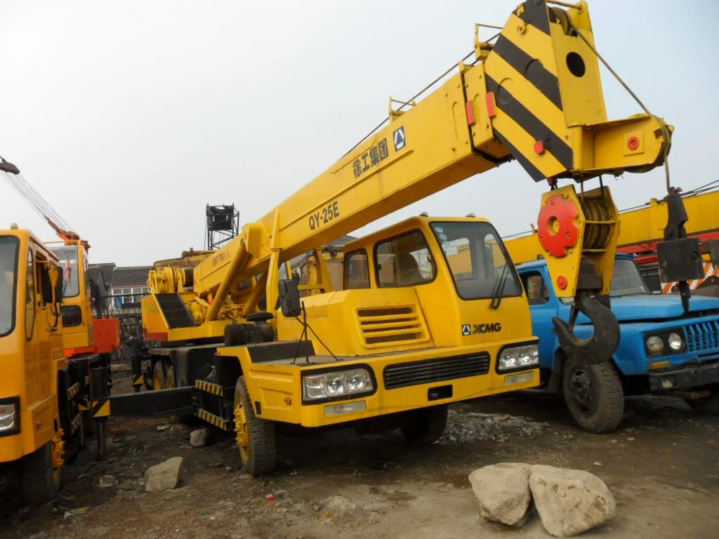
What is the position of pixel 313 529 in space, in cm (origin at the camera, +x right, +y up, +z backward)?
(-31, -175, -360)

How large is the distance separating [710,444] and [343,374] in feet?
12.2

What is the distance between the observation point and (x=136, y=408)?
5891 mm

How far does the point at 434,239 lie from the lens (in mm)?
4883

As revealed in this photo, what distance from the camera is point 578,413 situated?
5727mm

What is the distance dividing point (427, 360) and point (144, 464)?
3515 millimetres

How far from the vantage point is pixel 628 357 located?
537 cm

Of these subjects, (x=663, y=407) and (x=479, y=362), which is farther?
(x=663, y=407)

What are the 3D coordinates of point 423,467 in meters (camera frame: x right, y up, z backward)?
(0.58, -1.78, -4.80)

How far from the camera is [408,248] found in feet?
16.9

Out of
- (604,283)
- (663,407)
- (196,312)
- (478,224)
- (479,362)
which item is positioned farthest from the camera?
(196,312)

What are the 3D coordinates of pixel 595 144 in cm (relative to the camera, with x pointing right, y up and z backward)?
(145, 77, -329)

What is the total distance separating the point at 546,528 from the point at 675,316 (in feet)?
11.0

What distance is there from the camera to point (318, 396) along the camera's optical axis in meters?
3.81

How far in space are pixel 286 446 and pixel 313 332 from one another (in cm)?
194

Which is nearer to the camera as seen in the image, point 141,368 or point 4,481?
point 4,481

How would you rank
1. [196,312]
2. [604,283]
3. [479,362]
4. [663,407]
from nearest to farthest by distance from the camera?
[604,283] < [479,362] < [663,407] < [196,312]

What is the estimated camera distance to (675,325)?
17.6 feet

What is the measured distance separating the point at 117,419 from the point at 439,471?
6.19 meters

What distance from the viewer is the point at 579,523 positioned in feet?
10.0

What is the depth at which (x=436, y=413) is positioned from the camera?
17.8ft

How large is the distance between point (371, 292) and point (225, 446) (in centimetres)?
298

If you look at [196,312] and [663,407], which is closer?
[663,407]
